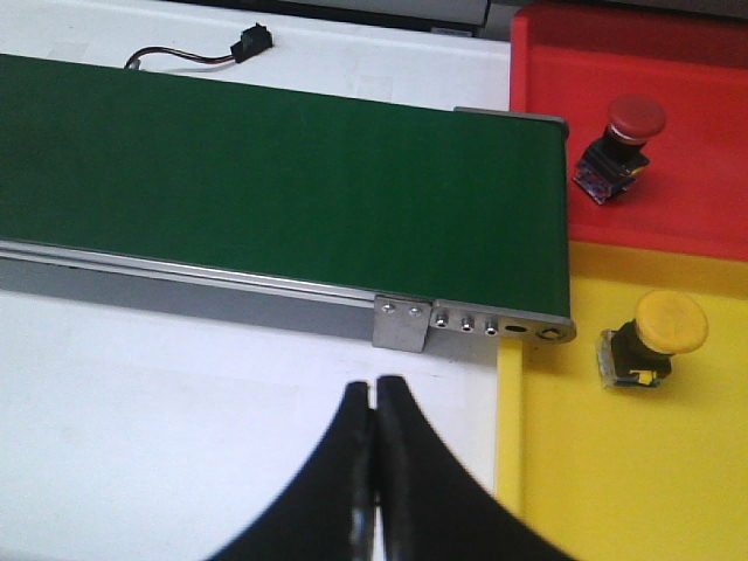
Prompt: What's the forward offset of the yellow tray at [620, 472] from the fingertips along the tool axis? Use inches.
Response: Estimated 6.8 inches.

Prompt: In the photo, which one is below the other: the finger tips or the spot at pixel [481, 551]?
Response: The spot at pixel [481, 551] appears below the finger tips in the photo.

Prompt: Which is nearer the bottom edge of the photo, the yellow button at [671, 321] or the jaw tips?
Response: The jaw tips are closer to the bottom edge than the yellow button at [671, 321].

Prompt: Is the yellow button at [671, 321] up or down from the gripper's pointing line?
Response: The gripper should go down.

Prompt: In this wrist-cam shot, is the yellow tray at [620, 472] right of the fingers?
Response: Yes

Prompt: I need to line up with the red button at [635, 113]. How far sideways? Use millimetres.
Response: Roughly 176 millimetres right.

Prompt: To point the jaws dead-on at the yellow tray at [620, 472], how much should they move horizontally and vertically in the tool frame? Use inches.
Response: Move 5.6 inches right and 6.3 inches down.

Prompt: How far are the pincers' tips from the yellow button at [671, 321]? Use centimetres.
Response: Close to 25.0 centimetres.

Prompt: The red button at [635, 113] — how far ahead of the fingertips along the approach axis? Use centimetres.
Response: Roughly 29.8 centimetres ahead of the tips.

